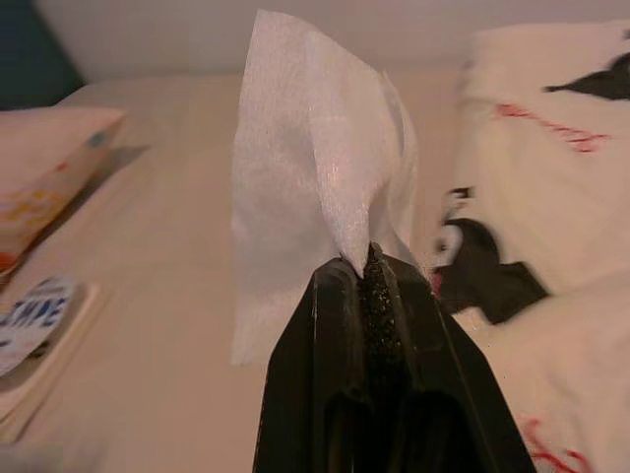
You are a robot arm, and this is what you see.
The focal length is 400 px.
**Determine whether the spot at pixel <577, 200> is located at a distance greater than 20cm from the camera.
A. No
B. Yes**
B. Yes

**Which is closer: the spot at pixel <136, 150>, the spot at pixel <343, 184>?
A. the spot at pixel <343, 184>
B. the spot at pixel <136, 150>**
A. the spot at pixel <343, 184>

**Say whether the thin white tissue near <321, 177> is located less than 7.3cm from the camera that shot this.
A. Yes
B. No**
B. No

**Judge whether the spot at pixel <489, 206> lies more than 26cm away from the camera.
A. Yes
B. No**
A. Yes

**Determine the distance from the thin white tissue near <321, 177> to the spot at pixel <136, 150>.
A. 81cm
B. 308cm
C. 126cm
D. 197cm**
A. 81cm

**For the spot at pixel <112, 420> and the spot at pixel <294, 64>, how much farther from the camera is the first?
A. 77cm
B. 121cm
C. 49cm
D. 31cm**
D. 31cm

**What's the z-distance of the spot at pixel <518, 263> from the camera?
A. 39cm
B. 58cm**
A. 39cm

